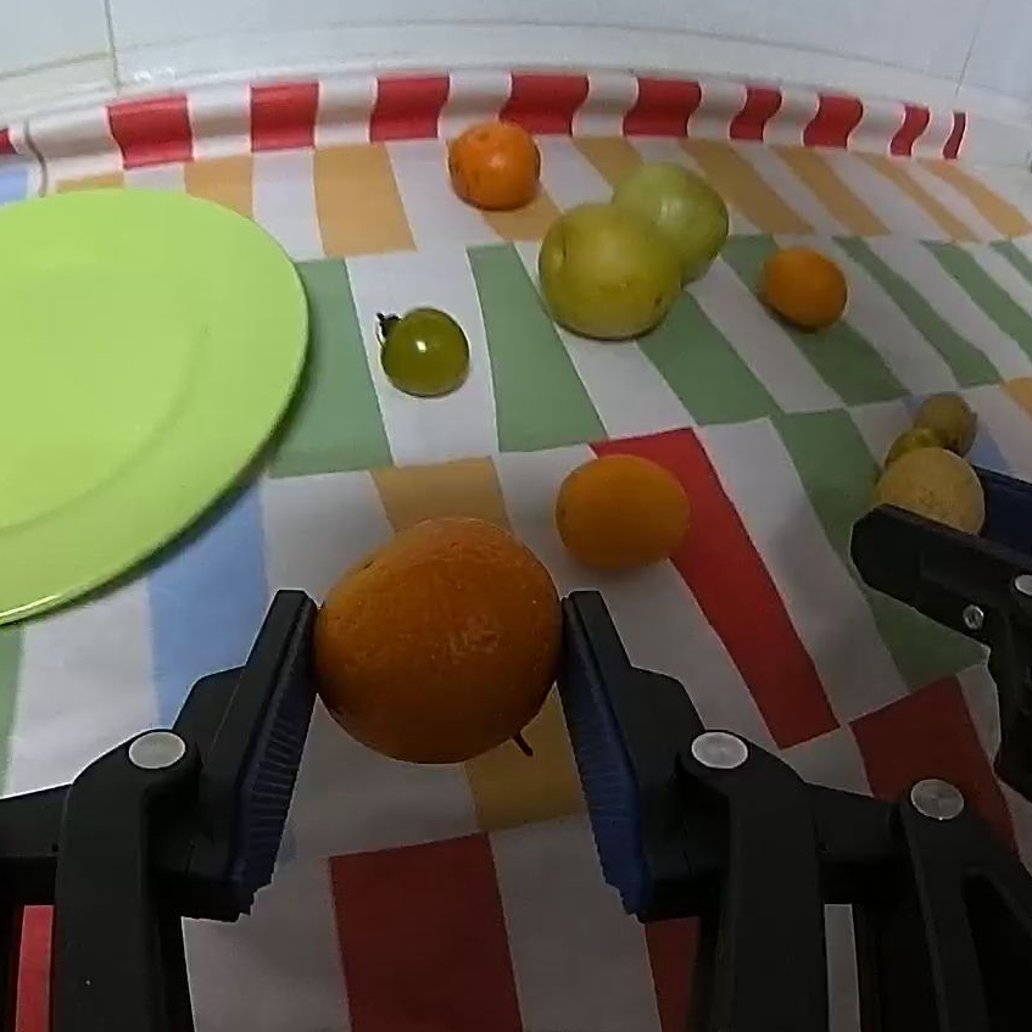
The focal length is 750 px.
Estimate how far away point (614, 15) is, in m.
0.373
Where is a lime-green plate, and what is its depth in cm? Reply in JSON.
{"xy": [62, 375], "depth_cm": 24.1}
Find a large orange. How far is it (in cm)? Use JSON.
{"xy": [441, 634], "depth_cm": 10.1}
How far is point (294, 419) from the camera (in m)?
0.236
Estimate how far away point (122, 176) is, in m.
0.355
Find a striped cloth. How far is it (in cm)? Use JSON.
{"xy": [441, 991], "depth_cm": 12.3}
